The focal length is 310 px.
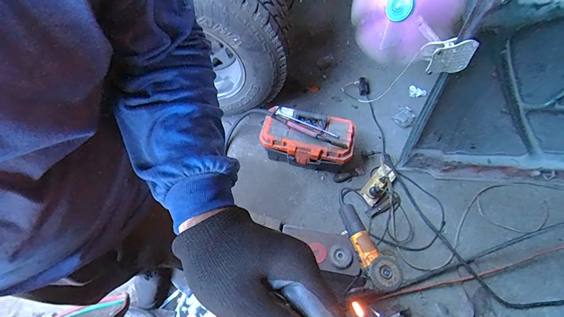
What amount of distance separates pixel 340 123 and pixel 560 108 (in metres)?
0.809

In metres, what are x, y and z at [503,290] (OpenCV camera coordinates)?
(0.874, 0.520, 1.204)

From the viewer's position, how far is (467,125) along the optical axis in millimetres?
1218

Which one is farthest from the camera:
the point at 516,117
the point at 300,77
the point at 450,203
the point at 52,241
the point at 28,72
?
the point at 300,77

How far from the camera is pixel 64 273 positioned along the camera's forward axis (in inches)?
16.01

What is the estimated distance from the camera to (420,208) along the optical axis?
136.3 centimetres

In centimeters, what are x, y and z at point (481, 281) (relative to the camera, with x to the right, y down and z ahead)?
(78.4, 48.1, 119.7)

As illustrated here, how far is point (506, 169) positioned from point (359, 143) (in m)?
0.658

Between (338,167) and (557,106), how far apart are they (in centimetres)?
85.4

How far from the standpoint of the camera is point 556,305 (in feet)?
3.928

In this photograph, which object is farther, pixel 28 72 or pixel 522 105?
pixel 522 105

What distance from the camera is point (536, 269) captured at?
4.175 feet

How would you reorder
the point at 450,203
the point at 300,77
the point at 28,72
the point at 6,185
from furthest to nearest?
1. the point at 300,77
2. the point at 450,203
3. the point at 6,185
4. the point at 28,72

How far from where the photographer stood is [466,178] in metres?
1.398

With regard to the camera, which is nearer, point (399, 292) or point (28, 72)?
point (28, 72)

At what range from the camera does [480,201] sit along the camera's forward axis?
1387 millimetres

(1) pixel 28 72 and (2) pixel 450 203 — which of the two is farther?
(2) pixel 450 203

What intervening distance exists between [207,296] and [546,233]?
153.6 centimetres

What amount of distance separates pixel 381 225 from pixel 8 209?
49.94 inches

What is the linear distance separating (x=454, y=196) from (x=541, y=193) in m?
0.414

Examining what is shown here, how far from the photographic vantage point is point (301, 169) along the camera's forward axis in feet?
4.663

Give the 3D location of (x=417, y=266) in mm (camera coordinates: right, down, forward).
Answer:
(558, 443, 1252)

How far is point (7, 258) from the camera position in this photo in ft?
0.867
